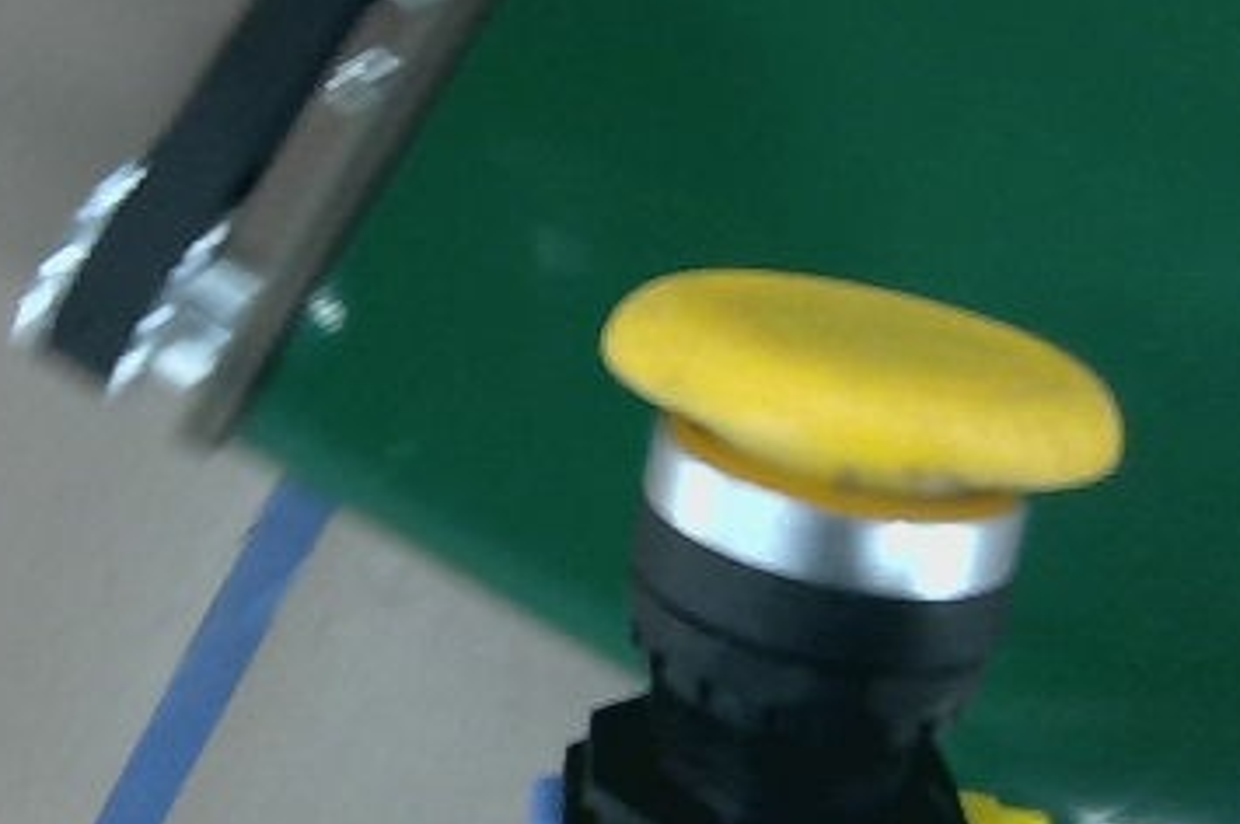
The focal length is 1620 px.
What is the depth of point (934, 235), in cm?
18.9
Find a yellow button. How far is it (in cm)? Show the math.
Position in the image: (850, 389)
Opposite edges: (605, 333), (1119, 451)
Apparent size = sqrt((1119 - 605)**2 + (451 - 333)**2) = 527 px
Physical size ~ 4.4 cm
Depth = focal length * physical size / apparent size = 1620 * 4.4 / 527 = 13.5 cm
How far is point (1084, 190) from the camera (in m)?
0.188
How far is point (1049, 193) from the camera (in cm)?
18.8
